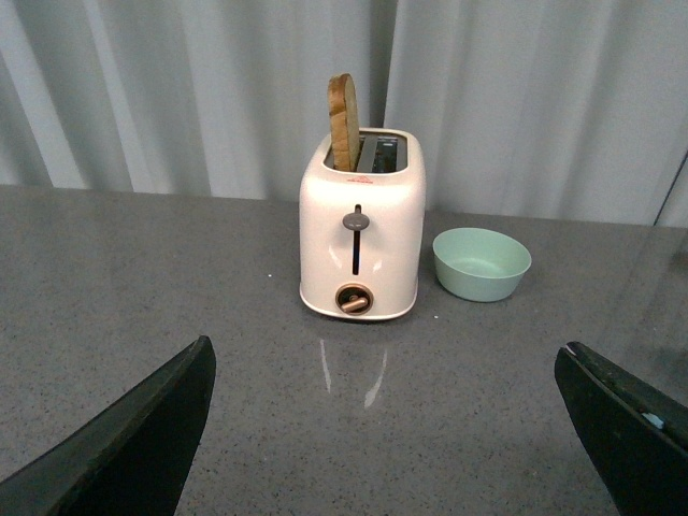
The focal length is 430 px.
Relative to the surface at (636, 39), the surface at (184, 84) is further back by 10.3 centimeters.
The photo places the surface at (540, 398) at a depth of 39.4 centimeters.
Checking the surface at (248, 204) against the surface at (403, 276), the farther from the camera turns out to be the surface at (248, 204).
Depth-wise, of the surface at (426, 423) and the surface at (28, 309), the nearer is the surface at (426, 423).
The 3D distance between the surface at (426, 423) and the surface at (540, 398) comes to 11.4 centimeters.
